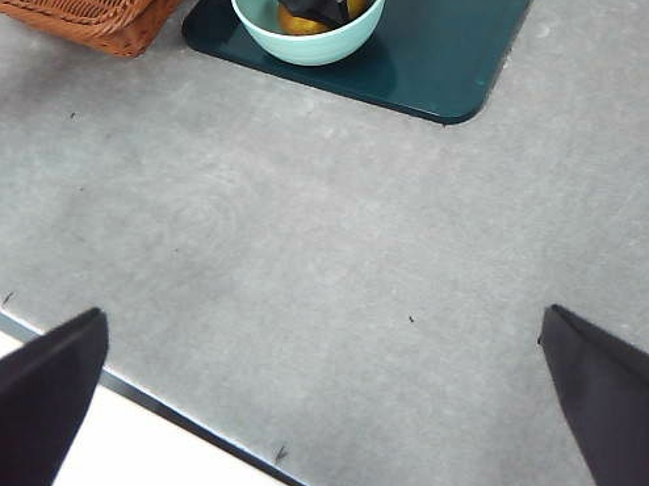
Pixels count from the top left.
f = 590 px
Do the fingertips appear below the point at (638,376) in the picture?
Nope
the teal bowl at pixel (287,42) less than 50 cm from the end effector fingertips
Yep
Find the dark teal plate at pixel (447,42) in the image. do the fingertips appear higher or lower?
Lower
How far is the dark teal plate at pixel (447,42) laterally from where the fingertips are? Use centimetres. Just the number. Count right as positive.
+9.7
